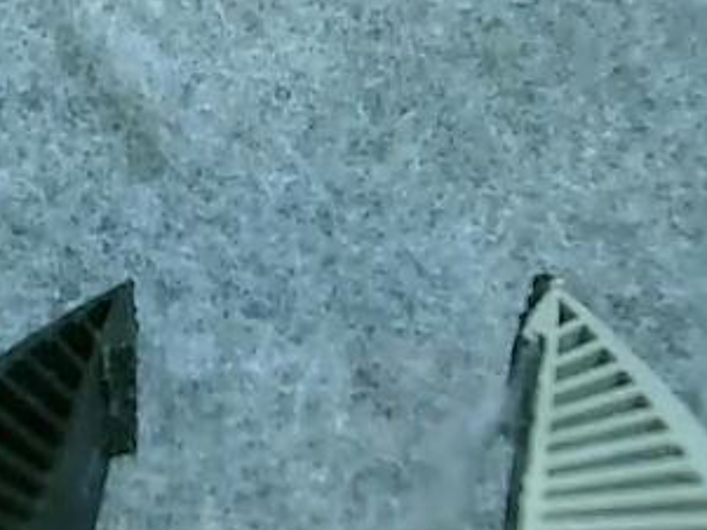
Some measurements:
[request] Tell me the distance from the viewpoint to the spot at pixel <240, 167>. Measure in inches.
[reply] 5.1 inches
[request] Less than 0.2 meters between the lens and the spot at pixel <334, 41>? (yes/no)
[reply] Yes
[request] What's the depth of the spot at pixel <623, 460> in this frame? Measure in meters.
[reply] 0.098 meters
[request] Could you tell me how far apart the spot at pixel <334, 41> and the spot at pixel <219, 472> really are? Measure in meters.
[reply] 0.055 meters
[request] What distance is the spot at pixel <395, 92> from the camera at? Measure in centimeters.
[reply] 13.4 centimeters
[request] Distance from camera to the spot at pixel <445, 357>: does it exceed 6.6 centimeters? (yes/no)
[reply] Yes
